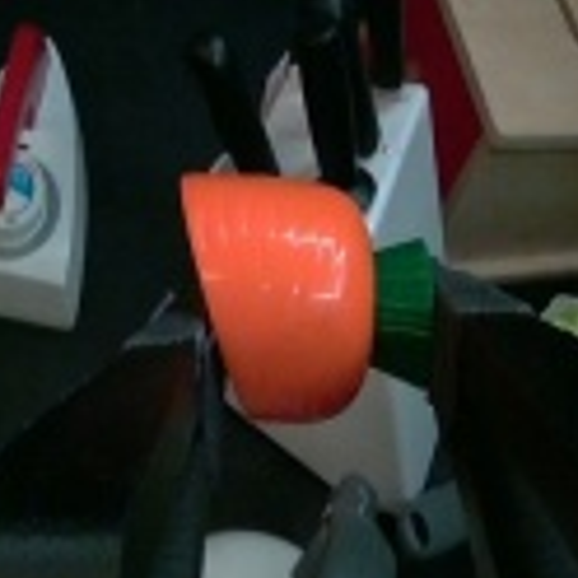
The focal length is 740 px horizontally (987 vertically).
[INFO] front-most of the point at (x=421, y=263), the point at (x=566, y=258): The point at (x=421, y=263)
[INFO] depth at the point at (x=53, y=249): 320mm
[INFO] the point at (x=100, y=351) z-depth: 332mm
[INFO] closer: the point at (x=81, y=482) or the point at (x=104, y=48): The point at (x=81, y=482)
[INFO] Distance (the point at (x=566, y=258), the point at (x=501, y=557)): 358mm
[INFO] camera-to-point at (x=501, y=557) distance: 113mm
